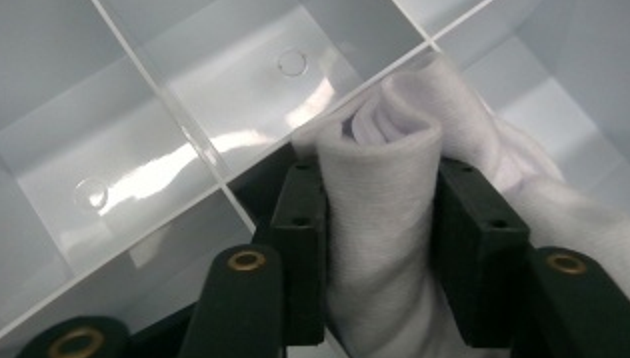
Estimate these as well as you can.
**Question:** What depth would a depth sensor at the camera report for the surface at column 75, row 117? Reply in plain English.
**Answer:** About 21.5 centimeters.

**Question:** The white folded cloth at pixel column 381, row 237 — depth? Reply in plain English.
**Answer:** The camera is 8.7 centimeters from the white folded cloth at pixel column 381, row 237.

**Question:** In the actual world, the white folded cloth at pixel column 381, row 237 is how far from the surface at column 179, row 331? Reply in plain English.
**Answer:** Around 4.1 centimeters, point to point.

